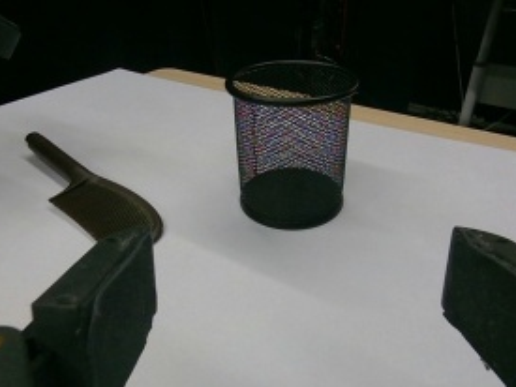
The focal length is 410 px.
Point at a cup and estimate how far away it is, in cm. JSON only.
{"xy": [306, 121], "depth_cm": 25.4}
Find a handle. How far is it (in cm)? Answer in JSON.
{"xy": [47, 151], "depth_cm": 38.3}
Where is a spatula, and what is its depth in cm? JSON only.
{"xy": [100, 203], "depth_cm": 32.5}
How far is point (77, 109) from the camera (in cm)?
51.0
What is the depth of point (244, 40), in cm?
161.0
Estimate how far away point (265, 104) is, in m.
0.248
